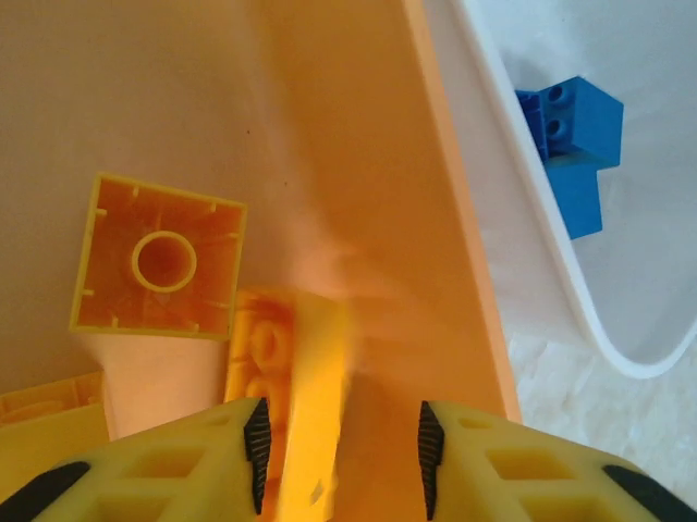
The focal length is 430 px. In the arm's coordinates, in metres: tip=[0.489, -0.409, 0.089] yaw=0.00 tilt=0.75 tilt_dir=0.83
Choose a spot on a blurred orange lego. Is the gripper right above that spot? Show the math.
Blurred orange lego: pixel (310, 404)
Spot straight below the gripper: (296, 397)
Gap right in the picture ≈ 0.004 m
Gap up in the picture ≈ -0.002 m
Picture right, in the arm's axes = (cos(yaw), sin(yaw)) = (cos(0.00), sin(0.00)) = (1.000, 0.000)
Picture up, in the arm's axes = (-sin(yaw), cos(yaw)) = (0.000, 1.000)
Move = gap right * picture right + gap up * picture up = 0.004 * (1.000, 0.000) + (-0.002) * (0.000, 1.000) = (0.004, -0.002) m
New position = tip + move = (0.489, -0.409) + (0.004, -0.002) = (0.493, -0.411) m
Length of the move = sqrt(0.004^2 + (-0.002)^2) = 0.004 m
Lined up (within 0.02 m)? 0.004 < 0.02, so yes
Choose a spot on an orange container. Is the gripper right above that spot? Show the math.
Orange container: pixel (457, 240)
Spot straight below the gripper: (296, 397)
Gap right in the picture ≈ 0.031 m
Gap up in the picture ≈ 0.042 m
Picture right, in the arm's axes = (cos(yaw), sin(yaw)) = (cos(0.00), sin(0.00)) = (1.000, 0.000)
Picture up, in the arm's axes = (-sin(yaw), cos(yaw)) = (0.000, 1.000)
Move = gap right * picture right + gap up * picture up = 0.031 * (1.000, 0.000) + 0.042 * (0.000, 1.000) = (0.031, 0.042) m
New position = tip + move = (0.489, -0.409) + (0.031, 0.042) = (0.520, -0.367) m
Length of the move = sqrt(0.031^2 + 0.042^2) = 0.052 m
Lined up (within 0.02 m)? 0.052 >= 0.02, so no
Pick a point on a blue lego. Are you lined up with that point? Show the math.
Blue lego: pixel (572, 131)
Spot straight below the gripper: (296, 397)
Gap right in the picture ≈ 0.129 m
Gap up in the picture ≈ 0.100 m
Picture right, in the arm's axes = (cos(yaw), sin(yaw)) = (cos(0.00), sin(0.00)) = (1.000, 0.000)
Picture up, in the arm's axes = (-sin(yaw), cos(yaw)) = (0.000, 1.000)
Move = gap right * picture right + gap up * picture up = 0.129 * (1.000, 0.000) + 0.100 * (0.000, 1.000) = (0.129, 0.100) m
New position = tip + move = (0.489, -0.409) + (0.129, 0.100) = (0.618, -0.309) m
Length of the move = sqrt(0.129^2 + 0.100^2) = 0.163 m
Lined up (within 0.02 m)? 0.163 >= 0.02, so no
